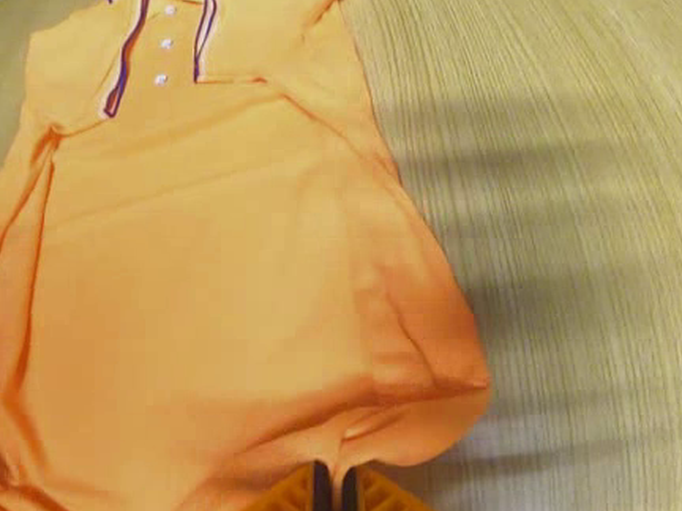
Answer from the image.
farthest of the surface at <329, 372> and the surface at <540, 131> ... surface at <540, 131>
the surface at <570, 197> observed depth (mm) ... 217
the surface at <613, 429> or the surface at <629, 262> in front ... surface at <613, 429>
